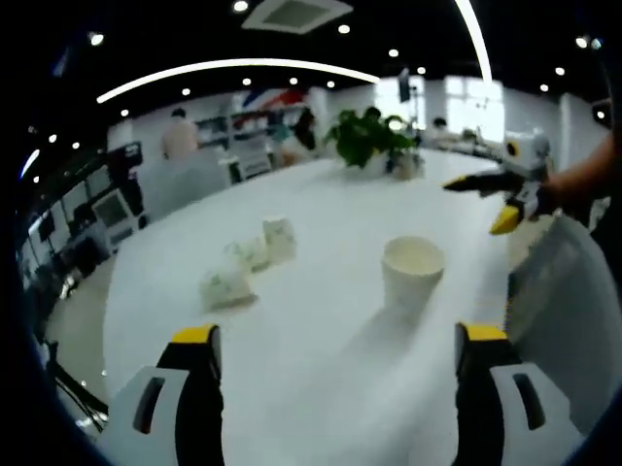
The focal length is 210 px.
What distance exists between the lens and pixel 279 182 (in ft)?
3.12

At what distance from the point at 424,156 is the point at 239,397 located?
1644mm

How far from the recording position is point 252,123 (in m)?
4.50

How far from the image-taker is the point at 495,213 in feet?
1.64

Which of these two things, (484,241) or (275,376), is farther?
(484,241)

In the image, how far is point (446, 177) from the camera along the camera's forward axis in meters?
0.85

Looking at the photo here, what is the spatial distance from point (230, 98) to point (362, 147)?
5.22 meters

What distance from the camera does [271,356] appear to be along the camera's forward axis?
0.722 feet

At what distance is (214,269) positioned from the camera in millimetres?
283

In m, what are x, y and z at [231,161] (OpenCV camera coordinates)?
(-1.397, -1.070, 2.481)

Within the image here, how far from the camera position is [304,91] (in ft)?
17.09

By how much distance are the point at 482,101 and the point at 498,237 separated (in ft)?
18.13

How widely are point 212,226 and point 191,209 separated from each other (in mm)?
356

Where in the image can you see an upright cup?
[412,271]

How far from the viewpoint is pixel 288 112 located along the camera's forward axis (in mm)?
5121

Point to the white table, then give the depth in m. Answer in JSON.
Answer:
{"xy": [321, 388], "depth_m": 0.182}

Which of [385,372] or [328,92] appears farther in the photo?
[328,92]

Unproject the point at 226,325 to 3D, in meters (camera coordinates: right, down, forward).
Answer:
(-0.159, 0.130, 0.262)

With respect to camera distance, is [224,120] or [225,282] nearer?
[225,282]
